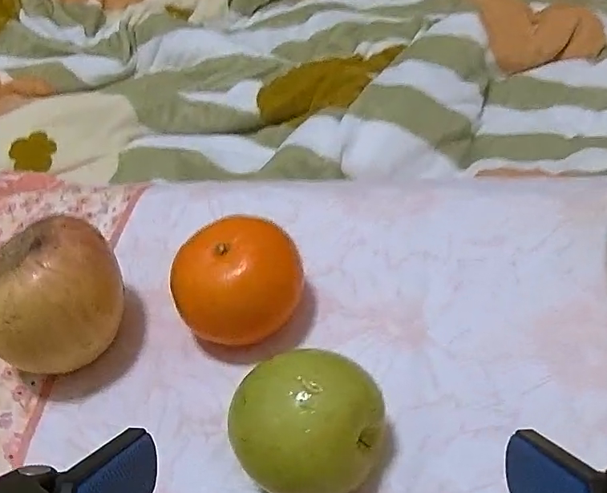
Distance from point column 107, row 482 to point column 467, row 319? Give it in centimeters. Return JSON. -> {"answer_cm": 19.1}
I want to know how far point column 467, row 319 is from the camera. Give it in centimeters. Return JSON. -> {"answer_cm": 25.7}
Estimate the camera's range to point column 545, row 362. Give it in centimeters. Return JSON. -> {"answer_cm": 23.6}
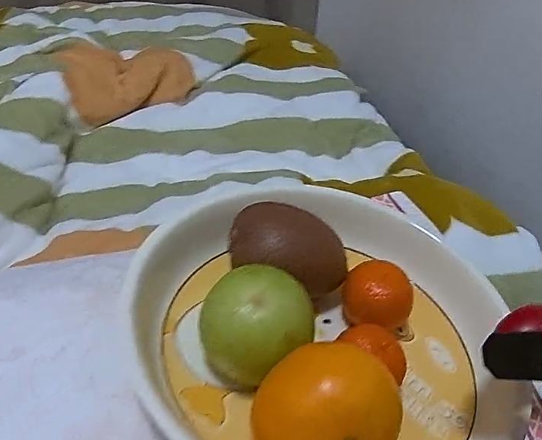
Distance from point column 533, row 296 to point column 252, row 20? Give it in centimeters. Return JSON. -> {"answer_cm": 86.2}
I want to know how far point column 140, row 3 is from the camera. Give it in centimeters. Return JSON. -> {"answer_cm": 119.7}
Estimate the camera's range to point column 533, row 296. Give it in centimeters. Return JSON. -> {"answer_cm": 51.9}
